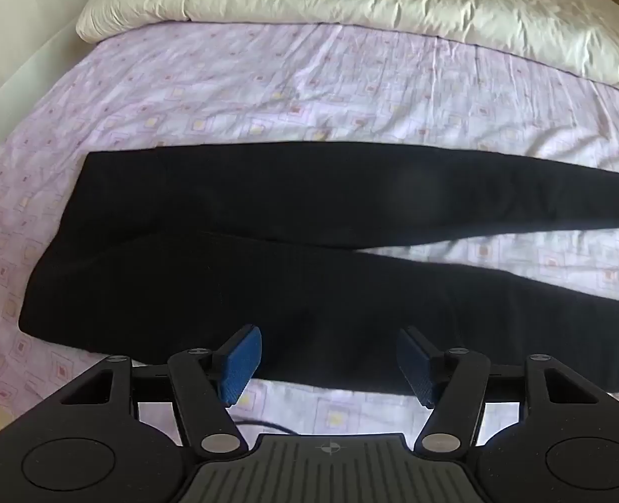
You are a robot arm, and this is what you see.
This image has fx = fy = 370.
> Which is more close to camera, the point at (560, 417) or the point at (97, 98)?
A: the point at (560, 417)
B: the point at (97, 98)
A
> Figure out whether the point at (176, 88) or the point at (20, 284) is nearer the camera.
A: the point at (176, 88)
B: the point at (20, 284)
B
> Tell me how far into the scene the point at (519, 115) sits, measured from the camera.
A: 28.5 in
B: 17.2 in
B
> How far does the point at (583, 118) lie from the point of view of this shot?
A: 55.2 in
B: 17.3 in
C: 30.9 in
B
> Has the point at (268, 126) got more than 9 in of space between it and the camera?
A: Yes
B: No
A
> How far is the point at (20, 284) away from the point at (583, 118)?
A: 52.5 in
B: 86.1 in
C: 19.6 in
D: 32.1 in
D
